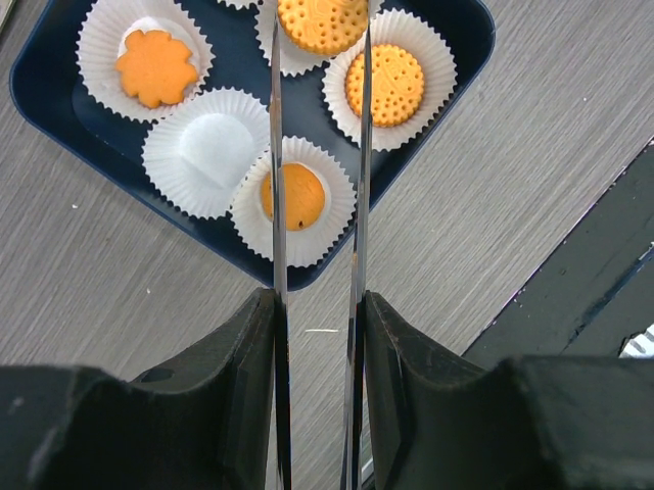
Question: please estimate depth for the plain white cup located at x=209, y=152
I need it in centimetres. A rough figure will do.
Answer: Estimated at 25 centimetres.

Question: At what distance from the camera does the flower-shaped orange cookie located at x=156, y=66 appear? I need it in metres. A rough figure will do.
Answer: I'd estimate 0.23 metres.

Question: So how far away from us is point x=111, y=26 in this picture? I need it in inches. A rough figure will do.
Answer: Around 9 inches.

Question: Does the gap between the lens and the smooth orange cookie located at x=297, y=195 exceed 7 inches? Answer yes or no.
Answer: yes

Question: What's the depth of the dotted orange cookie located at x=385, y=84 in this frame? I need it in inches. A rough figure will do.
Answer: Around 10 inches.

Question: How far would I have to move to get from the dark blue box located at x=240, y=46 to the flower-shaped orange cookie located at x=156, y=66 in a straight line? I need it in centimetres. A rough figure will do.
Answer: About 5 centimetres, straight-line.

